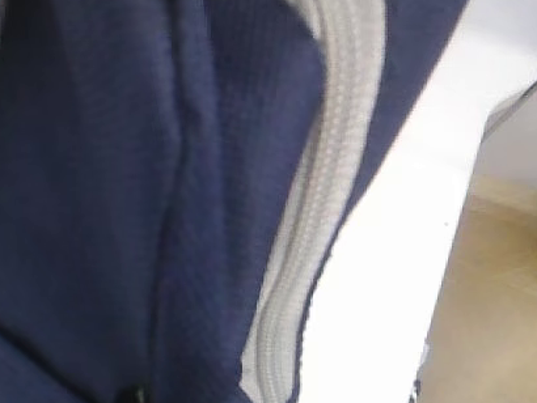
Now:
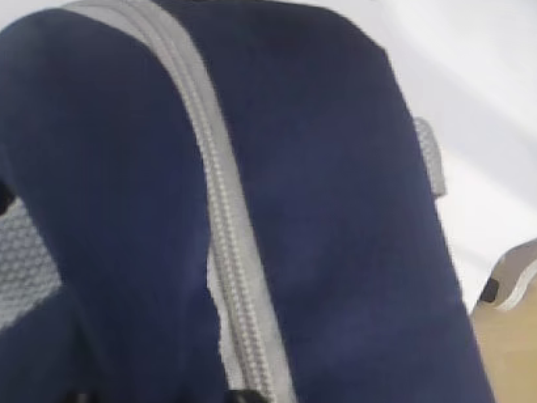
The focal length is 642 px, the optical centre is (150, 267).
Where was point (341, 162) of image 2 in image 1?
out of view
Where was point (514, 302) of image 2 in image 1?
out of view
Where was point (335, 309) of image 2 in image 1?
out of view
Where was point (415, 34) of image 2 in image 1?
out of view
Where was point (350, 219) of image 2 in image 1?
out of view
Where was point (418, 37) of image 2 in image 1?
out of view
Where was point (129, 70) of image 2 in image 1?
out of view
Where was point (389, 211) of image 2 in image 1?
out of view
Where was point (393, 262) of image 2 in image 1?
out of view
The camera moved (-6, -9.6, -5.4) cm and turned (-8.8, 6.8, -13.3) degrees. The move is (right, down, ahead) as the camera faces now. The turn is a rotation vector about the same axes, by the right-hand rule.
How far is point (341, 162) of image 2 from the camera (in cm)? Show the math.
In image 1: out of view, so can't triangulate
Estimated depth ≈ 14.7 cm
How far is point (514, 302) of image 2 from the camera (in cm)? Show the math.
In image 1: out of view, so can't triangulate
Estimated depth ≈ 136.0 cm
